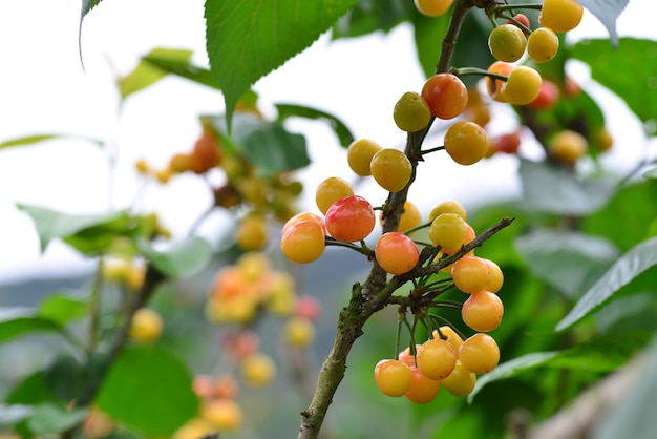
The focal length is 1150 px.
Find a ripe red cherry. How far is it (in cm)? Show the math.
Location: (350, 218)
Edge pixels: (326, 226), (373, 211)
Size in the image = √((373 − 326)² + (226 − 211)²) = 49 px
Actual size ≈ 1.8 cm
Distance = focal length × actual size / size in the image = 1150 × 1.8 / 49 = 42.2 cm
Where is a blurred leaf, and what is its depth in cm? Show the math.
Location: (66, 223)
Edge pixels: (19, 208), (126, 220)
Size in the image = √((126 − 19)² + (220 − 208)²) = 108 px
Actual size ≈ 6.2 cm
Distance = focal length × actual size / size in the image = 1150 × 6.2 / 108 = 66.0 cm
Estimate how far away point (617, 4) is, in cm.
43.1
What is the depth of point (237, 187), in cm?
76.1
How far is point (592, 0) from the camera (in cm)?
42.4
